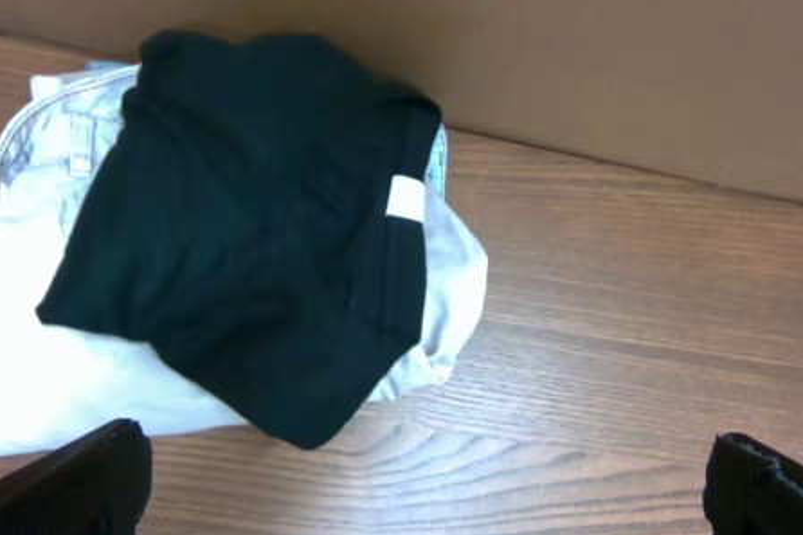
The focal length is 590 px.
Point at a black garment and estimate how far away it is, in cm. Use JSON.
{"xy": [243, 263], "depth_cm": 34.3}
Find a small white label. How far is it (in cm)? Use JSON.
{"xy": [407, 190], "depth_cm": 37.7}
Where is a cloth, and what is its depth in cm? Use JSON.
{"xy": [53, 379], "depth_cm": 32.3}
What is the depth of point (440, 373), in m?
0.398
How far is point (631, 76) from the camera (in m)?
0.403
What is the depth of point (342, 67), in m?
0.405
